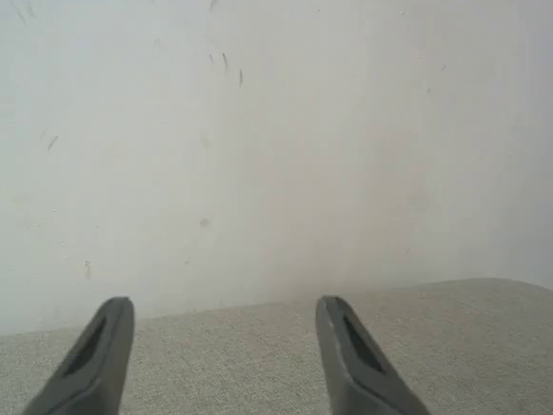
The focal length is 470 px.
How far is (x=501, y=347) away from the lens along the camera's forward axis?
392 millimetres

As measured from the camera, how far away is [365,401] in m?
0.074

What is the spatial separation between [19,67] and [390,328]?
1.230ft

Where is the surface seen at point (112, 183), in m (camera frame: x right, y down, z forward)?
(-0.158, -0.023, 0.447)

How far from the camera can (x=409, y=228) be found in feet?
2.192

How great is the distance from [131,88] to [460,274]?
57.1 cm

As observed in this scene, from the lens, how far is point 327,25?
504 millimetres

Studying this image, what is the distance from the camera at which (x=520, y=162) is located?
732 millimetres

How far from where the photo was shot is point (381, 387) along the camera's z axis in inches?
2.96

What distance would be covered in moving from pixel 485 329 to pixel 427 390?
145mm

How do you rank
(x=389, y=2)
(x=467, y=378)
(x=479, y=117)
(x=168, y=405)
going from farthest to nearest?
(x=479, y=117)
(x=389, y=2)
(x=467, y=378)
(x=168, y=405)

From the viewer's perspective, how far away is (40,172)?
41.3cm

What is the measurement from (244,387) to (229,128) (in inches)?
11.04

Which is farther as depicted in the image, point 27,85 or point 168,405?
point 27,85

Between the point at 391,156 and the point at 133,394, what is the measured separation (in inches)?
17.46

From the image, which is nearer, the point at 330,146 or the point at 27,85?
the point at 27,85

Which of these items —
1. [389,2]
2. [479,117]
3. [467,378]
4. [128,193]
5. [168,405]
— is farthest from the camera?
[479,117]

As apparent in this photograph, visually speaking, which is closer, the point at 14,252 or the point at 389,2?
the point at 14,252

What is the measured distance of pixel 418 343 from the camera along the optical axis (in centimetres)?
37.4

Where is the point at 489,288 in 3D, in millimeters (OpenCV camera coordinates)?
(240, 93, 550)

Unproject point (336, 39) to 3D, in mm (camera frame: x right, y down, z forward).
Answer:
(60, -175, 514)

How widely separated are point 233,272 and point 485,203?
16.10 inches

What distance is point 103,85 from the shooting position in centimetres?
41.6
